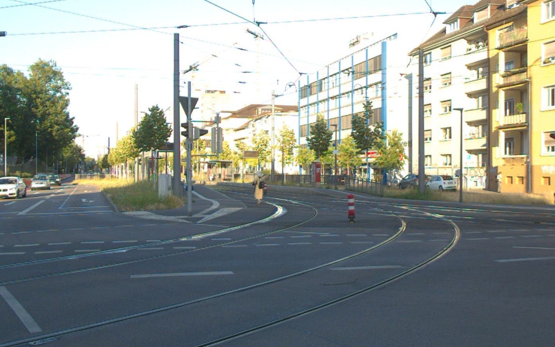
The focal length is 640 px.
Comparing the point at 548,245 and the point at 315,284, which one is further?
the point at 548,245

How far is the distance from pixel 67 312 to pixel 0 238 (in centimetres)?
1028

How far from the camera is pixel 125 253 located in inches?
485

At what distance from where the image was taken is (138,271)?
397 inches

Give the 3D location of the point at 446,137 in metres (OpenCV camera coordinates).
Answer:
(18.23, -3.72, 68.50)

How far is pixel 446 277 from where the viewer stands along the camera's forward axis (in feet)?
30.3

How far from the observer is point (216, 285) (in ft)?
28.7

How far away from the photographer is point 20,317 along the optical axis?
22.9 ft

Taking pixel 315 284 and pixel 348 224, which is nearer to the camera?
pixel 315 284

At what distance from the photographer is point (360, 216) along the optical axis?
68.8 feet

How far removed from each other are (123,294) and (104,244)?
605cm

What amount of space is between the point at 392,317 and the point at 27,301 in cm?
436

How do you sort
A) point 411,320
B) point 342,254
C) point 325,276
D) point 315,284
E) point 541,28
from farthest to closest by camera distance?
point 541,28 > point 342,254 > point 325,276 > point 315,284 > point 411,320

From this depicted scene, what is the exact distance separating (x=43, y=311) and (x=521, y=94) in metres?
55.0

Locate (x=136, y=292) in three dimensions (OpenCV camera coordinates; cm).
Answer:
(-182, 147, 831)

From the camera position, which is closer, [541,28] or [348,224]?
[348,224]

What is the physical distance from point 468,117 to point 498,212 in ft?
144

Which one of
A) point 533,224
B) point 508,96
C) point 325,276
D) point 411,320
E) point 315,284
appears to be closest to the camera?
point 411,320

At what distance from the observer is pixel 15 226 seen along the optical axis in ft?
64.9

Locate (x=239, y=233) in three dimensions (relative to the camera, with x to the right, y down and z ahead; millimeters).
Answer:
(-960, 1433, 16064)

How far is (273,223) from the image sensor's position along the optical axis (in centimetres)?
1881

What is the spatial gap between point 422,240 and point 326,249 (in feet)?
8.84

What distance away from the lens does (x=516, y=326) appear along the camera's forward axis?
20.4ft
